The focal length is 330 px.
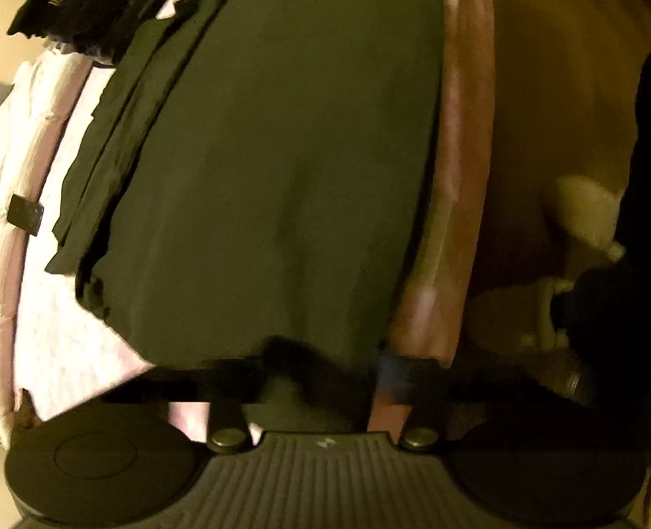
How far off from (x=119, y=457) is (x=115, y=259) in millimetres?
297

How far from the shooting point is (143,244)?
255 millimetres

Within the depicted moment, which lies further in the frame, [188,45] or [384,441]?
[188,45]

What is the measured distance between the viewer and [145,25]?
1.297ft

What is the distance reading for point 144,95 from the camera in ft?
1.082

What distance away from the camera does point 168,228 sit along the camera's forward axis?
0.759 ft

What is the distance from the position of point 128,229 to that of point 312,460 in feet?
1.002

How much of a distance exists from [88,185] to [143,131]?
0.136m

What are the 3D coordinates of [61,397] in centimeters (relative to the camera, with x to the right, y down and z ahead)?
(-38.5, 19.1, 33.1)

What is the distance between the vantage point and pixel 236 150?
210 mm

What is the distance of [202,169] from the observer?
0.225 meters

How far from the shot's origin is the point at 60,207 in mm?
451

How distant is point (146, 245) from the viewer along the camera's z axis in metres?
0.251

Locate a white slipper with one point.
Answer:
[587, 212]

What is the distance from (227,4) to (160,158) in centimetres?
21.5

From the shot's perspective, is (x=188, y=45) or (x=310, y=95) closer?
(x=310, y=95)

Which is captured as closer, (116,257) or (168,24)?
(116,257)

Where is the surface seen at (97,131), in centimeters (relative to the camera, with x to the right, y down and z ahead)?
(-35.1, -20.7, 38.6)
